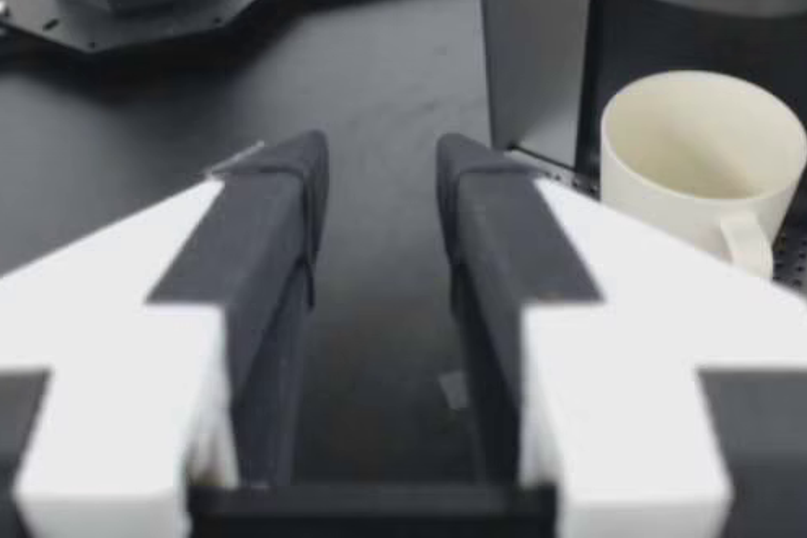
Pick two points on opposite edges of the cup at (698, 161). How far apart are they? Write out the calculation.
Physical span ≈ 7.8 cm
Edges: (602, 131), (794, 191)
Span in the image = √((794 - 602)² + (191 - 131)²) = 201 px
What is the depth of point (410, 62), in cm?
65.4
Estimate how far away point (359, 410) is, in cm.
46.7
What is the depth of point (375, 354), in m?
0.489
